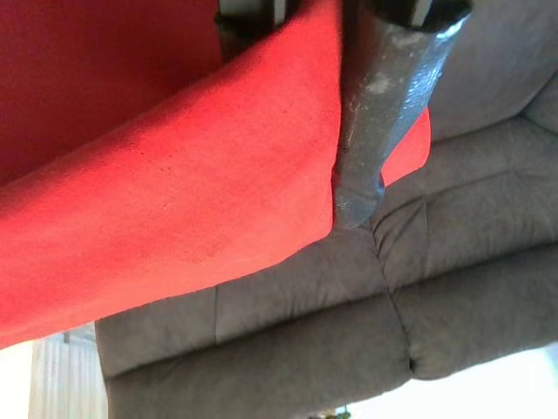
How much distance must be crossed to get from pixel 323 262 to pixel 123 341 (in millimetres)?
495

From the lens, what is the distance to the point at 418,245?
2.693 ft

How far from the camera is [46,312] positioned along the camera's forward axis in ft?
0.22

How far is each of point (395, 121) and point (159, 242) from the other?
0.152ft

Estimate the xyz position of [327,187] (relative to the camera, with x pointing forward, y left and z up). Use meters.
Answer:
(0.072, -0.010, 0.005)

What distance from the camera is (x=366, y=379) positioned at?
2.464 feet

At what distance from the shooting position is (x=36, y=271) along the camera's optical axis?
0.06 m

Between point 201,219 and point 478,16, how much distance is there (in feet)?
2.11

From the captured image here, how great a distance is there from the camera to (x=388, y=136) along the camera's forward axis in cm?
6.0

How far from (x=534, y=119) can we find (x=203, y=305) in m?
0.93

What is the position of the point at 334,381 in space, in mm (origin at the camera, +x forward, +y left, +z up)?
(739, -115, -365)

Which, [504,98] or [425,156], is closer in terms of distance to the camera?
[425,156]

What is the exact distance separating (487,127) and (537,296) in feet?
1.36

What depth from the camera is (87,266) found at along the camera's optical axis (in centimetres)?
6.3

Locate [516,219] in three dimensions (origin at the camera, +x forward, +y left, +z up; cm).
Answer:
(81.3, -56.3, -1.6)

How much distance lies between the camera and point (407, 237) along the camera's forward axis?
0.82m

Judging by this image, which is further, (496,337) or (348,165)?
(496,337)

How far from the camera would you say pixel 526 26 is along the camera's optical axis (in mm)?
568

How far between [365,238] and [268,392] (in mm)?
407

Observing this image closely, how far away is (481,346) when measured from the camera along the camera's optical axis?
75.7cm

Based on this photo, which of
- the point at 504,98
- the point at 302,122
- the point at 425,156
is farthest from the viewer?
the point at 504,98

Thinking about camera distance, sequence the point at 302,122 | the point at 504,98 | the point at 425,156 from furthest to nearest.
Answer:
the point at 504,98, the point at 425,156, the point at 302,122

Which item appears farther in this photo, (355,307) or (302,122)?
(355,307)
